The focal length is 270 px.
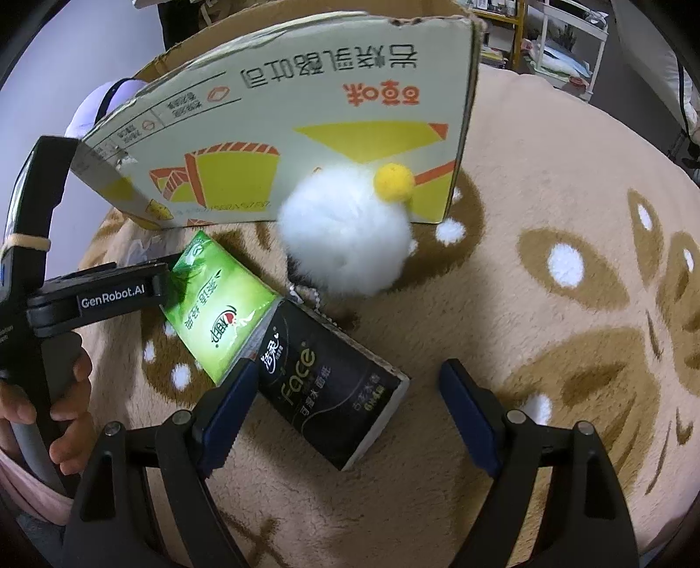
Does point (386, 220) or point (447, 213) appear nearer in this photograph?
point (386, 220)

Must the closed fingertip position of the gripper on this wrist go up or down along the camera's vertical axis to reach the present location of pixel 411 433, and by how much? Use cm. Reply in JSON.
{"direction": "down", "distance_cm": 2.8}

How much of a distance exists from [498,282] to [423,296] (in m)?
0.04

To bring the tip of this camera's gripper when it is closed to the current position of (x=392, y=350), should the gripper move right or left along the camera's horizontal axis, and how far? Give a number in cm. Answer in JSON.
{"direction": "right", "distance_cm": 1.9}

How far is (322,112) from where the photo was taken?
80mm

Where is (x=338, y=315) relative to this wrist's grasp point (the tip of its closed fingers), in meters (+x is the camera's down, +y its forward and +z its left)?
(-0.024, 0.005, 0.006)

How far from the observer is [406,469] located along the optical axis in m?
0.10

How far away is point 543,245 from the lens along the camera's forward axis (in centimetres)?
12.5

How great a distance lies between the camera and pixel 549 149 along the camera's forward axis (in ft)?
0.49

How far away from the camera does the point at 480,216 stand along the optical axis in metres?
0.14

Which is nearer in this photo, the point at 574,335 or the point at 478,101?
the point at 574,335

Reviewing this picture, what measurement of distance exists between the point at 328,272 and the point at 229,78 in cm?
8.4

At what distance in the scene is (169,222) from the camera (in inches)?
6.74

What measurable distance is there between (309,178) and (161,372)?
0.502ft

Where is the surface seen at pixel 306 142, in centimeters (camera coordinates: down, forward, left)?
(-5.9, 9.6, 1.7)

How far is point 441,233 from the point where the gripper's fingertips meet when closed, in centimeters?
8.4

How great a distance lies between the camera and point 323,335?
0.10 m

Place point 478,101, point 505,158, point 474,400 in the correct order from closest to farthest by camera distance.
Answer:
point 474,400, point 505,158, point 478,101

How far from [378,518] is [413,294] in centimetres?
11.5

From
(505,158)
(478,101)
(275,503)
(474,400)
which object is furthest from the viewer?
(478,101)

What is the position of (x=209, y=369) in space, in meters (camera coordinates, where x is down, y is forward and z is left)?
(0.037, 0.112, 0.066)

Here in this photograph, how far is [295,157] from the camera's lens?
105 millimetres

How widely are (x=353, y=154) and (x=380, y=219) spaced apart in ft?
0.10

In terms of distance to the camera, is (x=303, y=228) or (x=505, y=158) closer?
(x=303, y=228)

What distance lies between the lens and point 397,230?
108mm

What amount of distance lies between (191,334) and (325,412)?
0.251 ft

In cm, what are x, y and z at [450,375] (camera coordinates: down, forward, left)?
(3.5, 9.9, -4.1)
